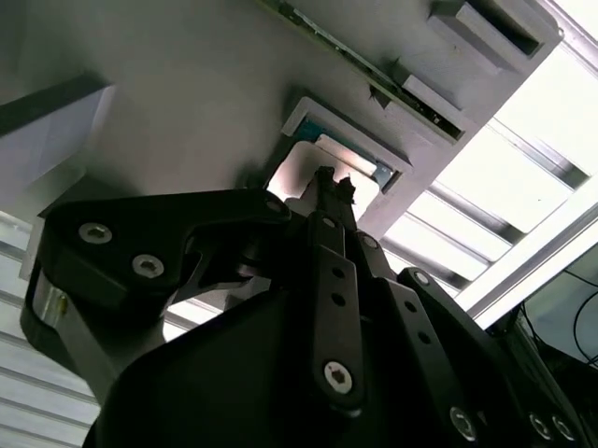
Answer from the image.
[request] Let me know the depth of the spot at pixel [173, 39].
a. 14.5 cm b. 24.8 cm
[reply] a. 14.5 cm
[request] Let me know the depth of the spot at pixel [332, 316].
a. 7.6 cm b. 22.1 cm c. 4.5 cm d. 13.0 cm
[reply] a. 7.6 cm
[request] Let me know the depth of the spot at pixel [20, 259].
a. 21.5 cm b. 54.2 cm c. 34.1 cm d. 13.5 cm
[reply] a. 21.5 cm
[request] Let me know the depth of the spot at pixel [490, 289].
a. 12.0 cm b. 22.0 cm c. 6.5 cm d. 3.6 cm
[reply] b. 22.0 cm
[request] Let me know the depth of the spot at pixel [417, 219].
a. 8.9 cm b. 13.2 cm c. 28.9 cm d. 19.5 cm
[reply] d. 19.5 cm
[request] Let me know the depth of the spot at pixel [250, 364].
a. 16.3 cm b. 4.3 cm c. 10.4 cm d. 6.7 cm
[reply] d. 6.7 cm
